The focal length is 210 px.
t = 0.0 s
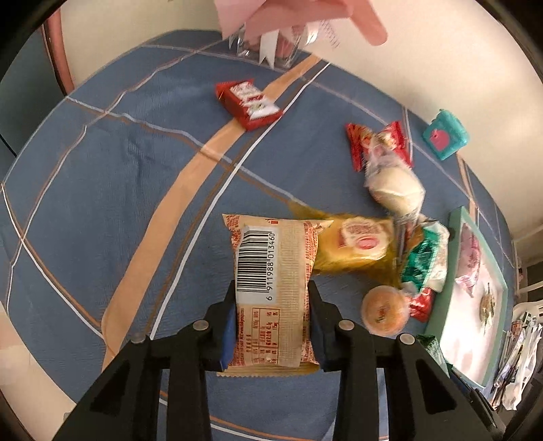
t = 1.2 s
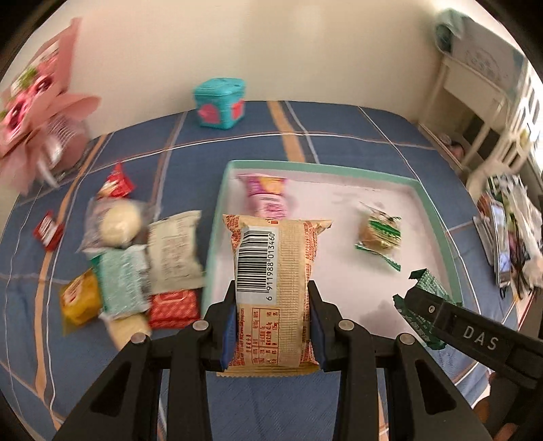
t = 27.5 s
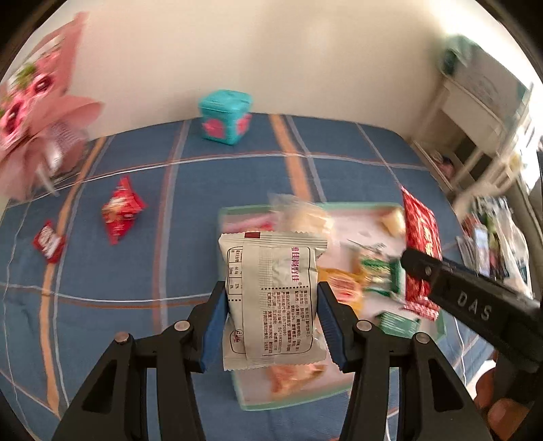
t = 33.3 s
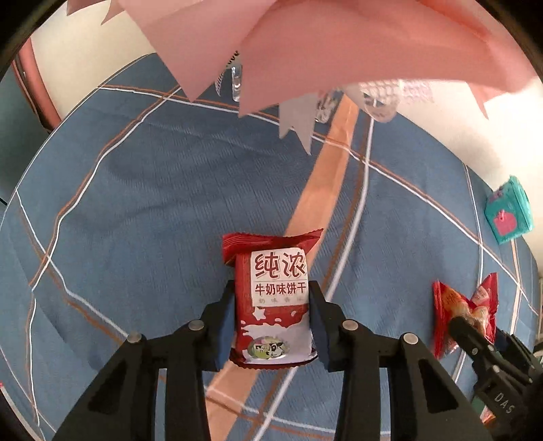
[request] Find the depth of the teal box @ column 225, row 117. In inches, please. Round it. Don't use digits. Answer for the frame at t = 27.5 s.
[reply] Twelve inches
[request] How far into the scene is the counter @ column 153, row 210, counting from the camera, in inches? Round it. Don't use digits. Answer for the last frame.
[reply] Five inches
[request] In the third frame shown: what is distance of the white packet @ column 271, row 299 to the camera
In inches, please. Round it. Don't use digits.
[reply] Four inches
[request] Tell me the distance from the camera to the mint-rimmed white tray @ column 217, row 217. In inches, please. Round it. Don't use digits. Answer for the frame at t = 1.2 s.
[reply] Eight inches
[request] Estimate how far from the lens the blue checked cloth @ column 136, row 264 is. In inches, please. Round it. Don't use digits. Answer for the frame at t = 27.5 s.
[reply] Nine inches
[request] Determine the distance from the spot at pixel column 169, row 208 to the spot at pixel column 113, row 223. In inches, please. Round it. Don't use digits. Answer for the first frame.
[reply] Two inches
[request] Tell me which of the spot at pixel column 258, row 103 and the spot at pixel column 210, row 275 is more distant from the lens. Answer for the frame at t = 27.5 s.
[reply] The spot at pixel column 258, row 103
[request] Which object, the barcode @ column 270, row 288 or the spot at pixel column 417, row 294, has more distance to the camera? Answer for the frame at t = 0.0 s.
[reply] The spot at pixel column 417, row 294
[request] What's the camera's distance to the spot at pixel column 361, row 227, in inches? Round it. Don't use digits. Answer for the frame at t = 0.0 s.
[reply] Six inches
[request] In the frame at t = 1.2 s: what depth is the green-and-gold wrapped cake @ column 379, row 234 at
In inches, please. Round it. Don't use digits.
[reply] Eight inches
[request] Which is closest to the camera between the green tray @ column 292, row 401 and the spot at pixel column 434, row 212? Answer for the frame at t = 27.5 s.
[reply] The green tray @ column 292, row 401
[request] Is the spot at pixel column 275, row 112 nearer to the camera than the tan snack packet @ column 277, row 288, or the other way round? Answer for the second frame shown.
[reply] The tan snack packet @ column 277, row 288
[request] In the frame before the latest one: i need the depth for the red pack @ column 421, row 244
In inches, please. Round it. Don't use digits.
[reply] Six inches
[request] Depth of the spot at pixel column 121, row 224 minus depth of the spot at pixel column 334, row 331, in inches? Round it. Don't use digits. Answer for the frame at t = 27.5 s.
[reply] Six inches
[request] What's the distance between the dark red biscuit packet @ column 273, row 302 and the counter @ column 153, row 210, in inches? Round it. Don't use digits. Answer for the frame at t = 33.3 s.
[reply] Four inches
